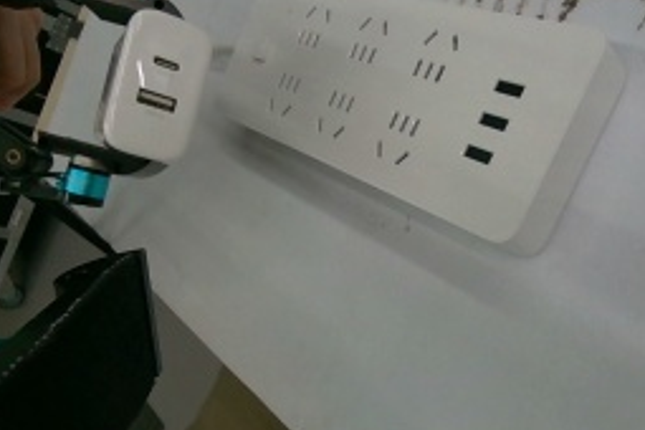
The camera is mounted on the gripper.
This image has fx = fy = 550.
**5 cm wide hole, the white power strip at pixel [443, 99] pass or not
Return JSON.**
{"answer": false}

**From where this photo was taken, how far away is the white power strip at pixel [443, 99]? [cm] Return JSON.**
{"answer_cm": 23.1}

